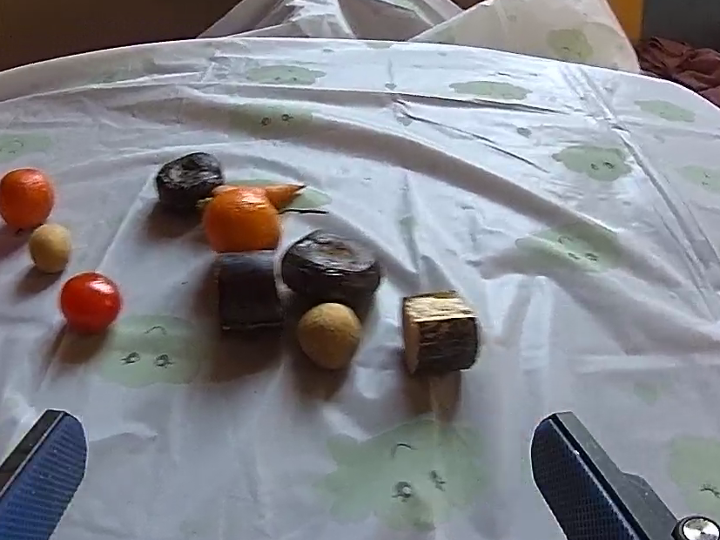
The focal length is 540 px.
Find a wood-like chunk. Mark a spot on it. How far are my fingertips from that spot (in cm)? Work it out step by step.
Where the fingertips would meet: at (311, 405), depth ≈ 12.9 cm
Wood-like chunk: at (440, 331), depth ≈ 20.0 cm
Ahead = object depth − fingertip depth = 20.0 − 12.9 = 7.1 cm
Right of the fingertips ≈ 5.0 cm
Down from the fingertips ≈ -0.8 cm
Total distance = √(ahead² + right² + down²) = √(7.1² + 5.0² + (-0.8)²) = 8.7 cm
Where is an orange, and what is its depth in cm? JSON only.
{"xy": [25, 197], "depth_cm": 29.1}
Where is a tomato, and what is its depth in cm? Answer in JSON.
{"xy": [90, 301], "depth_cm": 23.2}
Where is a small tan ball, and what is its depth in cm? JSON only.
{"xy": [49, 246], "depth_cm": 26.6}
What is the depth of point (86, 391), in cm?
21.4
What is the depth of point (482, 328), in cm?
23.6
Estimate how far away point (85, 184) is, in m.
0.34
